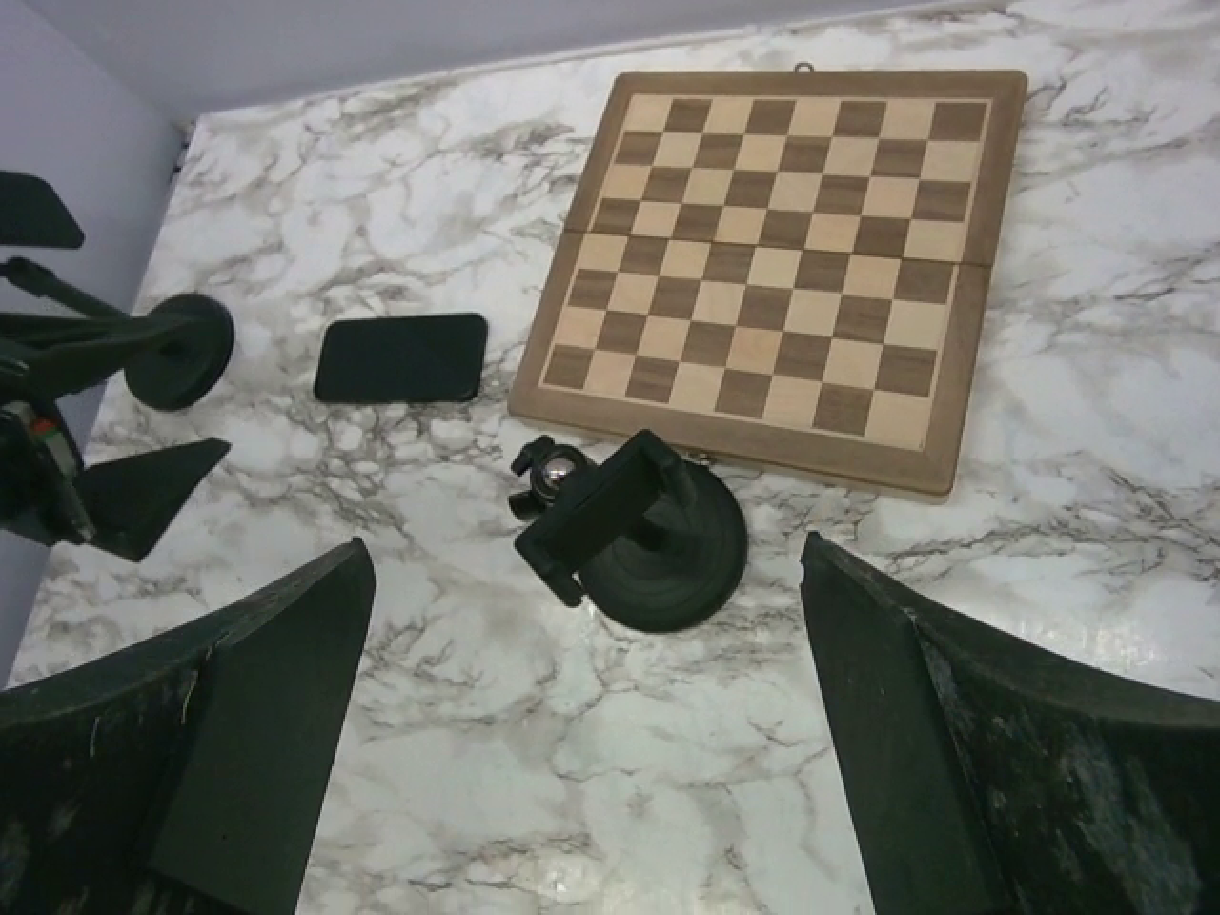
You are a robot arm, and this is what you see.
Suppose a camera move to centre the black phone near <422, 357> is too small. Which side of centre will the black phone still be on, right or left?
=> left
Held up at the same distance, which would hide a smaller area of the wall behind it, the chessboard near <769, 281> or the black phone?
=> the black phone
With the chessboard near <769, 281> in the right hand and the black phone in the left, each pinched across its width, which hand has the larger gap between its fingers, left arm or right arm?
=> right arm
